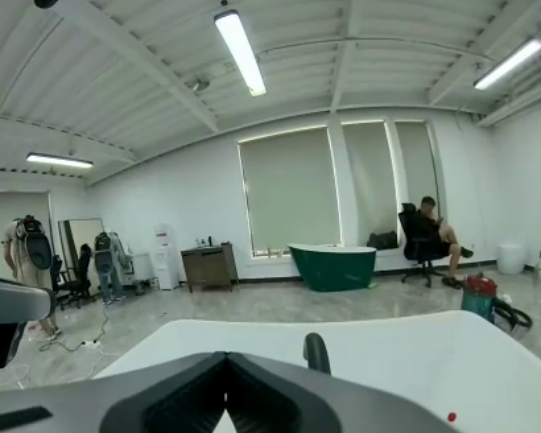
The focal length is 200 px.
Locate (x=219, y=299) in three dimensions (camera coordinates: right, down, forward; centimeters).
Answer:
(-76.6, 128.3, 285.5)

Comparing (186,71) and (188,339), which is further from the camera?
(186,71)

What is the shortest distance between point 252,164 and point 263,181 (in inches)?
15.45

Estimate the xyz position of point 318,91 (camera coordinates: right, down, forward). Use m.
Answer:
(0.832, -2.020, 3.140)

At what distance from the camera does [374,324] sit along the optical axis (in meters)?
0.813

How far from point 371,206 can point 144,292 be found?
4.656m

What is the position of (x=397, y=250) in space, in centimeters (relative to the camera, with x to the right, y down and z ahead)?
(221.3, 49.9, 327.5)

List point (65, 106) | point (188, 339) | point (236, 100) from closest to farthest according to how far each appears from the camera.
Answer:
1. point (188, 339)
2. point (65, 106)
3. point (236, 100)

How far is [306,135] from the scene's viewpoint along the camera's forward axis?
3682mm

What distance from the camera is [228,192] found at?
374.1 centimetres

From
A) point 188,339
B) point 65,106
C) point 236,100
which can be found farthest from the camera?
point 236,100

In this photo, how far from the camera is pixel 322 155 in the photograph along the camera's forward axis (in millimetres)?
3640

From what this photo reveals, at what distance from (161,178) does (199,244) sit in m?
1.688

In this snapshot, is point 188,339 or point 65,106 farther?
point 65,106

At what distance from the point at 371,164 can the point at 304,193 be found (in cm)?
128.4

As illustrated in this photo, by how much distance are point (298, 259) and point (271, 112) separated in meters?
2.472

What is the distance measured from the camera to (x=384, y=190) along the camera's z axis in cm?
343.3

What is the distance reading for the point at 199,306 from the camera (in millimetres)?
2564

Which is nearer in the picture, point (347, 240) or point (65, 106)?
point (65, 106)

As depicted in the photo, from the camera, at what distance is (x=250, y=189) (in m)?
3.848

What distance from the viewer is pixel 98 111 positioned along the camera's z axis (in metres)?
2.119

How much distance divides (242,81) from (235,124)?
930 millimetres

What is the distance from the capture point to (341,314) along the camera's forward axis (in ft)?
6.861
